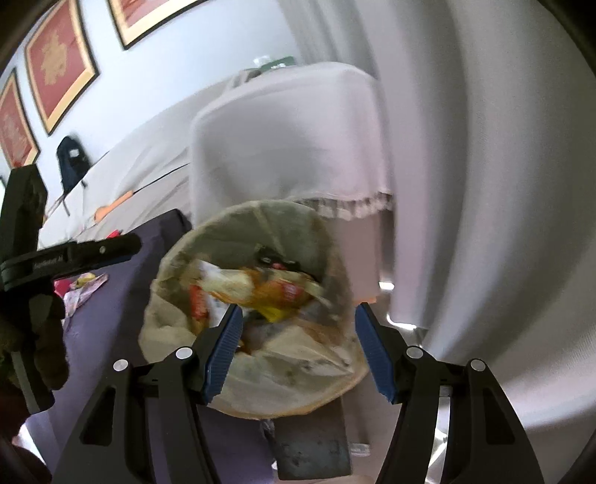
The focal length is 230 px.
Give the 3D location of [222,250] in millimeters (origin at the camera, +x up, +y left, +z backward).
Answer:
(0, 106, -304)

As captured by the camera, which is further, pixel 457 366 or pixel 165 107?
pixel 165 107

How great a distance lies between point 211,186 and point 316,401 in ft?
1.07

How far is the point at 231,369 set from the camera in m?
0.14

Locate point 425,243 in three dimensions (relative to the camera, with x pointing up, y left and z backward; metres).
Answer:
(0.012, -0.208, -0.341)

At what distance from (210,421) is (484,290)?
15.47 inches

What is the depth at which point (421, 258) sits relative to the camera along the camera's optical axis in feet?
1.21

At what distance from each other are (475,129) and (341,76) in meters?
0.19

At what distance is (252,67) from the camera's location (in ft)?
2.72

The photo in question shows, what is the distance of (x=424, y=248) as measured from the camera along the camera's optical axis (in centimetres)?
34.9

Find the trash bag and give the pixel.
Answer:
(261, 290)

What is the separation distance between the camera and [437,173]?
0.24 metres

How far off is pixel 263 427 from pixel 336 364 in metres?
0.27

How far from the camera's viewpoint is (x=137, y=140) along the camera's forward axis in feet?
2.58

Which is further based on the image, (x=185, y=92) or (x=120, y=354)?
(x=185, y=92)

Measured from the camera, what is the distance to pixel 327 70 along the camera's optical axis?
0.24 meters

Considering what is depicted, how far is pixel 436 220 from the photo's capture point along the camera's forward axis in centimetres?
29.6

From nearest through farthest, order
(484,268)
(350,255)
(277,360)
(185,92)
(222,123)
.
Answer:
(277,360)
(484,268)
(222,123)
(350,255)
(185,92)
